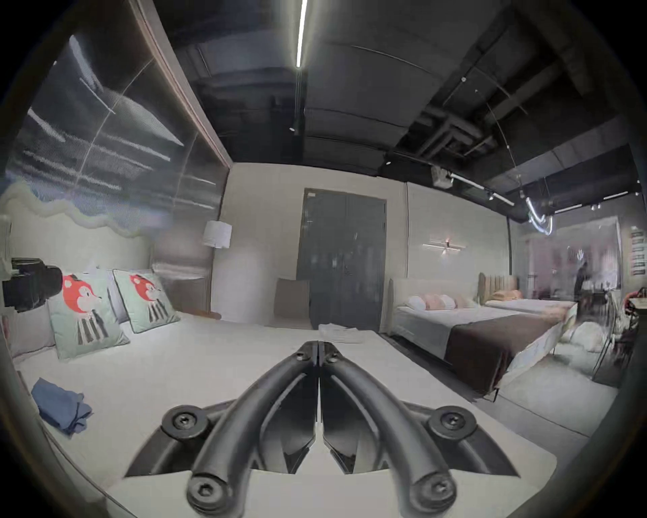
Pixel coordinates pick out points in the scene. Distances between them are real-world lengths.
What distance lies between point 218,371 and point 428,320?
2164 millimetres

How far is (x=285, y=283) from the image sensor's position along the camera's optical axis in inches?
82.11

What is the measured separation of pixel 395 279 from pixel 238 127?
4.180 m

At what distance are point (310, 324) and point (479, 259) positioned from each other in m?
3.986

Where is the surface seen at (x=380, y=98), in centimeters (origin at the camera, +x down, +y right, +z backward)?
(-172.9, 60.8, -151.7)

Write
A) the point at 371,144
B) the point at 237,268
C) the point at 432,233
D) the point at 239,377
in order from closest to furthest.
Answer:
the point at 239,377
the point at 371,144
the point at 237,268
the point at 432,233

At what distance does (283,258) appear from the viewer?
9.654ft

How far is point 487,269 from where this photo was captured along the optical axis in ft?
11.104

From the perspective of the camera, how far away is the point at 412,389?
575 millimetres

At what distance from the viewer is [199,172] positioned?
79.58 inches

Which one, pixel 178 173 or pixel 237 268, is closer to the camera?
pixel 178 173

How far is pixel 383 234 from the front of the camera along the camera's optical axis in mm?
3169

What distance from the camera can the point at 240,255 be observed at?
2.857 metres

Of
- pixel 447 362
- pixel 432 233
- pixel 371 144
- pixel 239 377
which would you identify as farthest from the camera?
pixel 432 233

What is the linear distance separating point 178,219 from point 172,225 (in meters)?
0.133

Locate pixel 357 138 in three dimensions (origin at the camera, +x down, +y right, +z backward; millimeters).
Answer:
(-1692, 476, -2299)

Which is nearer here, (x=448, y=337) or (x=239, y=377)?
(x=239, y=377)

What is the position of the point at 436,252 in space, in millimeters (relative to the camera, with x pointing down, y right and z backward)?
(-153, 2146, -3250)

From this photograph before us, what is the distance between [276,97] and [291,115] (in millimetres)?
469

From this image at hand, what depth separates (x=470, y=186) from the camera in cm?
317.1

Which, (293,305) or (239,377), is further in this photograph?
(293,305)

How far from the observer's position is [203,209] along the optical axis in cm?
233.5

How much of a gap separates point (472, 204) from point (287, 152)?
417.5 cm
